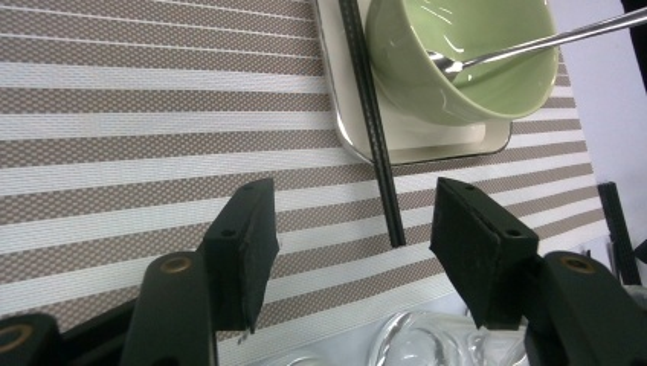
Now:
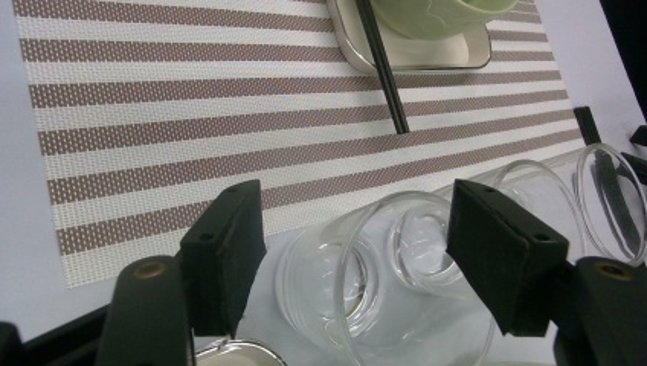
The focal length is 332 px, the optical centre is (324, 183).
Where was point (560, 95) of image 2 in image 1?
[584, 170]
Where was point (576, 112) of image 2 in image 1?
[600, 189]
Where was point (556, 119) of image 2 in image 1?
[577, 199]
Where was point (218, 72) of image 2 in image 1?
[183, 169]
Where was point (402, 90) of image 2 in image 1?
[404, 178]
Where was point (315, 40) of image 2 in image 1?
[306, 122]
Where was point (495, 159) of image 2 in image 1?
hidden
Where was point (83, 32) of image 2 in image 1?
[13, 128]
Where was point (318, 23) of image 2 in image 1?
[312, 101]
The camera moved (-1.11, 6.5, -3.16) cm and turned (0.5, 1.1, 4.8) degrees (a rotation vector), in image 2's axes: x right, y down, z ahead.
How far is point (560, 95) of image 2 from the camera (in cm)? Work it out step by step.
In image 1: (584, 170)
Lens distortion: small
With the camera's turn undone = (584, 170) rotated by (-0.5, -1.1, -4.8) degrees = (572, 152)
Parallax in y = 152 − 95 = 57 px
Pixels from centre = 152 − 183 = -31 px
Depth = (focal length × move down − pixels from centre × move ahead) ÷ parallax = (332 × 6.5 − (-31) × (-3.16)) ÷ 57 = (2158 − 97.96) ÷ 57 = 2060.04 ÷ 57 = 36.1 cm
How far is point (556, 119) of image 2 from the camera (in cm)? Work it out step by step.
In image 1: (577, 199)
Lens distortion: small
With the camera's turn undone = (577, 199) rotated by (-0.5, -1.1, -4.8) degrees = (568, 181)
Parallax in y = 181 − 119 = 62 px
Pixels from centre = 181 − 183 = -2 px
Depth = (focal length × move down − pixels from centre × move ahead) ÷ parallax = (332 × 6.5 − (-2) × (-3.16)) ÷ 62 = (2158 − 6.32) ÷ 62 = 2151.68 ÷ 62 = 34.7 cm
